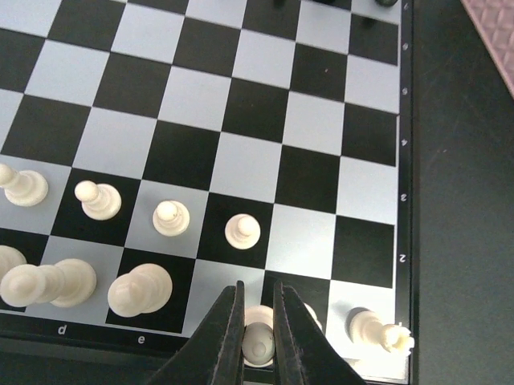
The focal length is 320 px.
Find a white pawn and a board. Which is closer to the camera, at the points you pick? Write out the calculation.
White pawn: at (26, 188), depth ≈ 12.9 cm
Board: at (263, 108), depth ≈ 16.4 cm
Compare the depths: 12.9 < 16.4
Answer: white pawn
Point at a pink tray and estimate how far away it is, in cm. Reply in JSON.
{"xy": [491, 16], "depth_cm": 21.4}
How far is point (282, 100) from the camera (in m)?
0.167
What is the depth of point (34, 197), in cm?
13.2
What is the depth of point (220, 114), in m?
0.159
